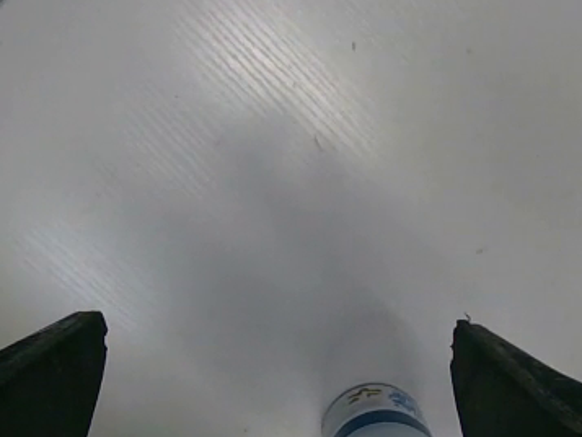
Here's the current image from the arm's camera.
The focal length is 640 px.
[INFO] camera depth of pixel (219, 180) (centimeters): 37.4
[INFO] 3D distance between pixel (344, 233) and pixel (274, 387) (centimeters): 10.5
[INFO] pixel (274, 387) depth (from camera) (centimeters): 39.3
[INFO] depth of pixel (344, 233) (centimeters): 38.0
[INFO] estimated 3D distance, pixel (336, 436) to pixel (369, 69) (centimeters): 20.8
[INFO] d(pixel (439, 428), pixel (219, 180)) (centimeters): 20.8
[INFO] pixel (369, 69) distance from viewpoint (centimeters): 36.6
[INFO] pixel (336, 436) distance to camera (centimeters): 35.5
